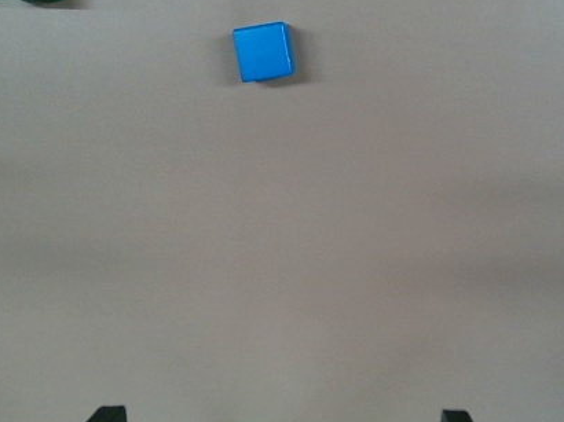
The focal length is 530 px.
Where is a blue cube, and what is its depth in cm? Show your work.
Position in the image: (262, 44)
Endpoints: (259, 25), (268, 78)
Span in pixels = √((268 - 259)² + (78 - 25)²) = 54 px
Physical span ≈ 4.9 cm
Depth = focal length · physical span / span in pixels = 530 · 4.9 / 54 = 48.1 cm
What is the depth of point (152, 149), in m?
0.589
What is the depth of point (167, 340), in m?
0.668
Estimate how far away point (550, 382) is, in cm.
67.8
